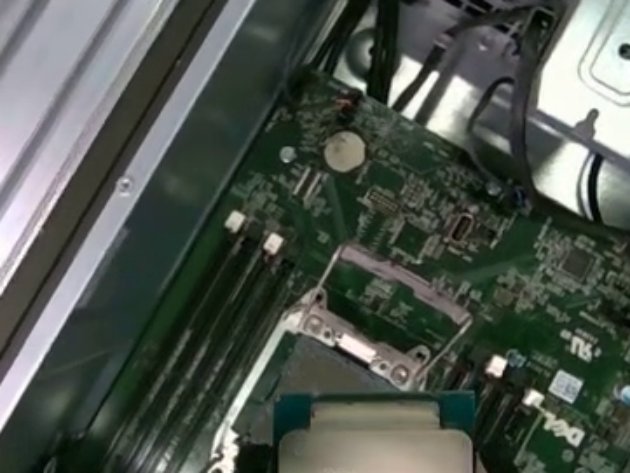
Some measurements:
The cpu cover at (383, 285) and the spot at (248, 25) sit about 16.4 cm from each other.
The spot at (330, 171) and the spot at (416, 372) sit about 10.2 cm from each other.
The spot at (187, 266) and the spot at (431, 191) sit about 12.2 cm from each other.
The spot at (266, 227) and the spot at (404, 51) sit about 11.6 cm from each other.
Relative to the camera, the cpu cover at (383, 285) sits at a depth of 33.1 cm.
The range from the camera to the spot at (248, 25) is 20.2 cm.
